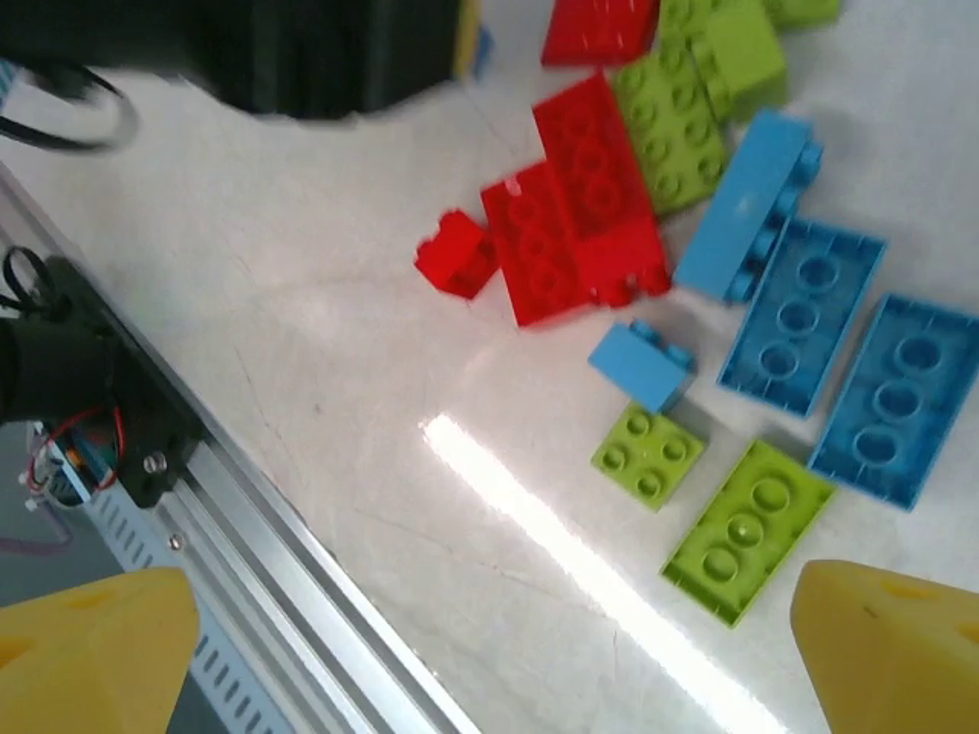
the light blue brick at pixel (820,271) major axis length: 63mm.
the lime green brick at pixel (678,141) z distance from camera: 235mm.
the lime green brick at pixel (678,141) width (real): 30mm.
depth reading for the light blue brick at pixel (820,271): 203mm.
